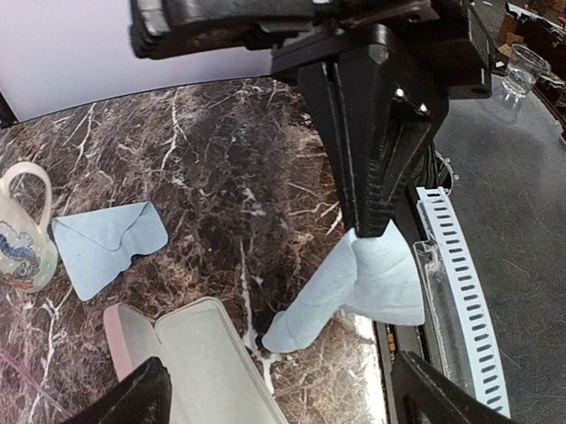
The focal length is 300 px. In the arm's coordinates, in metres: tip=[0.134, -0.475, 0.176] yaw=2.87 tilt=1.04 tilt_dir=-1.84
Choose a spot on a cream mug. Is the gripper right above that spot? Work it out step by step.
Cream mug: pixel (28, 252)
Where the gripper would land: (285, 391)
Offset right in the image ≈ -0.262 m
Offset up in the image ≈ 0.101 m
Image right, in the arm's axes = (cos(yaw), sin(yaw)) = (cos(2.87), sin(2.87)) = (-0.963, 0.268)
Image up, in the arm's axes = (-sin(yaw), cos(yaw)) = (-0.268, -0.963)
Move = offset right * image right + offset up * image up = -0.262 * (-0.963, 0.268) + 0.101 * (-0.268, -0.963) = (0.225, -0.167) m
Goal = tip + move = (0.134, -0.475) + (0.225, -0.167) = (0.359, -0.642) m
Distance to move = sqrt(0.225^2 + (-0.167)^2) = 0.280 m
Lined up (within 0.02 m)? 0.280 >= 0.02, so no
